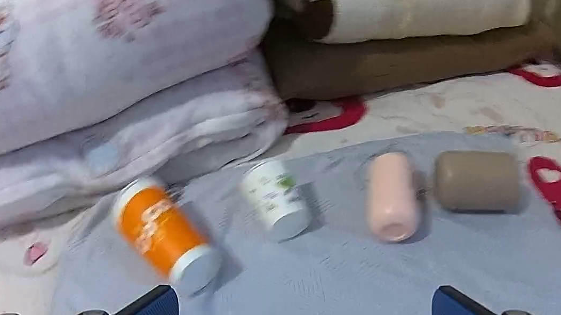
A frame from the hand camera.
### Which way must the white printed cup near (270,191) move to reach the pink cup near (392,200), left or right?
Right.

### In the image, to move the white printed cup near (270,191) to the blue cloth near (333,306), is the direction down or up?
Down.

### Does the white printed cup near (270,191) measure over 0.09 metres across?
No.

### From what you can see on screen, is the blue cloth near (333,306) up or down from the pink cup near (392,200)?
Down.

